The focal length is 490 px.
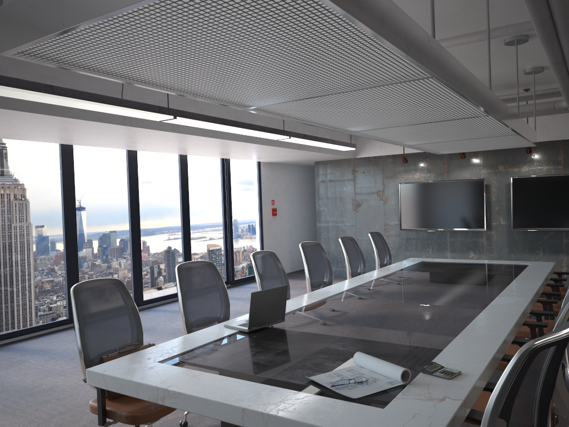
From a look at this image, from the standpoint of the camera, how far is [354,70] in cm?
261

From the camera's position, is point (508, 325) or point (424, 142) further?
point (424, 142)

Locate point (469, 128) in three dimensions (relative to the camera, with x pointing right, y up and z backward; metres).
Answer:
(1.88, 0.86, -4.99)

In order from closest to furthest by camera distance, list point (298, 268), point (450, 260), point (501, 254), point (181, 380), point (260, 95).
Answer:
point (181, 380) < point (260, 95) < point (450, 260) < point (501, 254) < point (298, 268)

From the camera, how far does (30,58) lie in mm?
2157

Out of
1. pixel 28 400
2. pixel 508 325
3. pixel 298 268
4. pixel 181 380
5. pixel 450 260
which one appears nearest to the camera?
pixel 181 380

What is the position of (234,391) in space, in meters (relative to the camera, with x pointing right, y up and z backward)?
(-0.24, -0.84, -2.32)

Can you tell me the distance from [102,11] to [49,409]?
3.56 m

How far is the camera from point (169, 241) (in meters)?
8.56

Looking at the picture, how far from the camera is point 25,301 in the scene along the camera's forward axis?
21.0 feet

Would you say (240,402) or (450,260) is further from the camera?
(450,260)

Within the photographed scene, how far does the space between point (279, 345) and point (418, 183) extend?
7.19 meters

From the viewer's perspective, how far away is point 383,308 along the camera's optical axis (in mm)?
3981

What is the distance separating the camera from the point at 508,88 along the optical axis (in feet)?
26.1

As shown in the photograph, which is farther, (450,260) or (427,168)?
(427,168)

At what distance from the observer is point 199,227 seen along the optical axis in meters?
9.20

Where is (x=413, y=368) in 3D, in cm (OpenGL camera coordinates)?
(67, -80, -256)

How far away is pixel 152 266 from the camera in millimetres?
8226

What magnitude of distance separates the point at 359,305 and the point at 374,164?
6452mm

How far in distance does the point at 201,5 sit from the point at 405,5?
128 inches

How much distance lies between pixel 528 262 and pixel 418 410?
5.10 m

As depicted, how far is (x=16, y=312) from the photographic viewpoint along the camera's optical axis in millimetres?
6315

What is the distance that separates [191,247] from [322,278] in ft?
12.8
